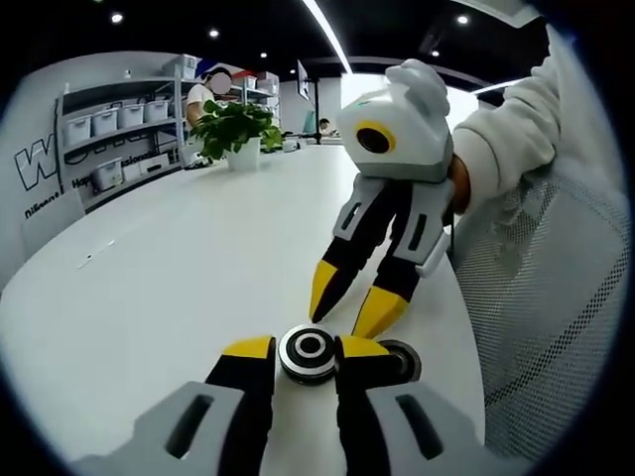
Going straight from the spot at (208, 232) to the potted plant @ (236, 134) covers 519 mm.
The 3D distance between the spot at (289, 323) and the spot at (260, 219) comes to 219 mm.
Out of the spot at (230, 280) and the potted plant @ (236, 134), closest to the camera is the spot at (230, 280).
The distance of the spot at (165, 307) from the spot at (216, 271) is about 76 mm.
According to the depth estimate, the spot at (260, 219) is 343 mm from the camera.
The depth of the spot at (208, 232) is 307 mm.
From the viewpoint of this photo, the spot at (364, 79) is 4068 mm away.
